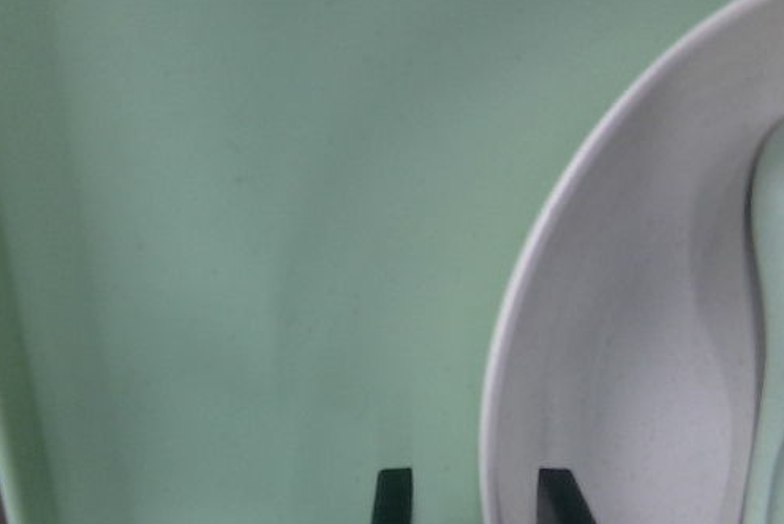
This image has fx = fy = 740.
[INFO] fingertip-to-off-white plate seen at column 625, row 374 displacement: 3.9 cm to the right, 2.3 cm up, 3.7 cm forward
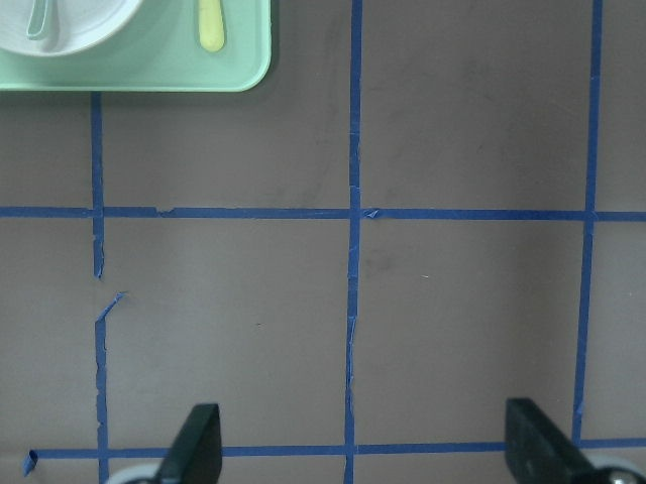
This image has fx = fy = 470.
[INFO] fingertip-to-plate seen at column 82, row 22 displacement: 23.6 cm to the left, 23.1 cm up, 28.8 cm forward
